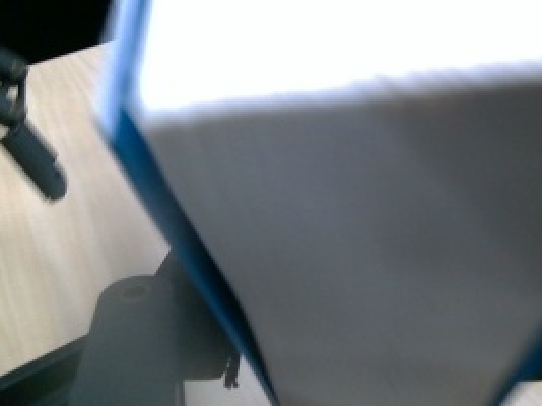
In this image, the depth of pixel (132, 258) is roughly 337 millimetres.
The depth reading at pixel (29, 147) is 245 millimetres.
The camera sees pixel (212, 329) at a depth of 75 millimetres.
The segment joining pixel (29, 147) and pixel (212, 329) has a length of 214 millimetres.
